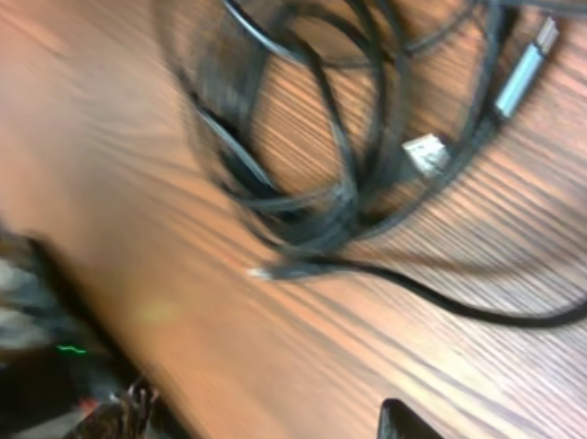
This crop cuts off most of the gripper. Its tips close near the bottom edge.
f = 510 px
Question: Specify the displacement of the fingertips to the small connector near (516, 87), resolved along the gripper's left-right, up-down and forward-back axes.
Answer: right by 7.8 centimetres / up by 4.7 centimetres / forward by 9.4 centimetres

